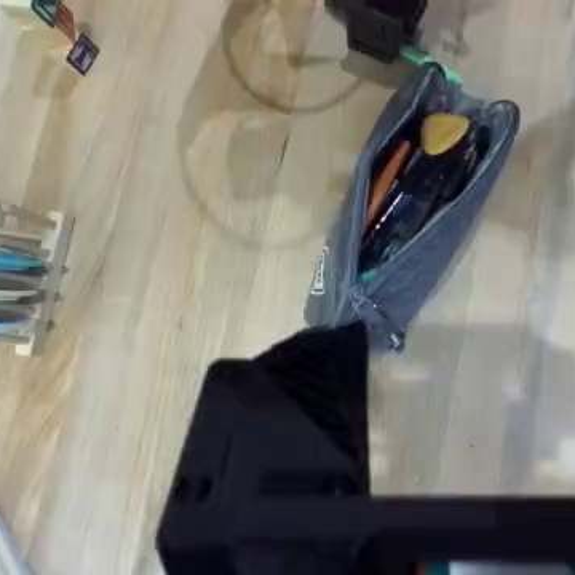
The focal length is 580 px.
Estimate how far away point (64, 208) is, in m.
0.52
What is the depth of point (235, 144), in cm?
51.8
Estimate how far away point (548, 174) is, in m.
0.49
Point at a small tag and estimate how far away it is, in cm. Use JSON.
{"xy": [318, 289], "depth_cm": 44.8}
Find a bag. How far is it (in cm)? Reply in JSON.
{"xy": [382, 301], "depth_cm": 40.8}
